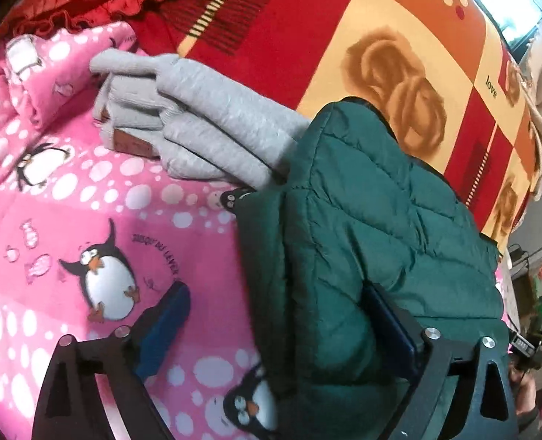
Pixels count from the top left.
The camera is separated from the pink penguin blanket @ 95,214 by 11.0 cm.
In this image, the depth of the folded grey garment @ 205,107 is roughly 12.7 cm.
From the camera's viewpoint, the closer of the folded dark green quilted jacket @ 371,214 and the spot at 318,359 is the spot at 318,359.
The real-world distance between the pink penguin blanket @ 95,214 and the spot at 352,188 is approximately 15.3 cm.
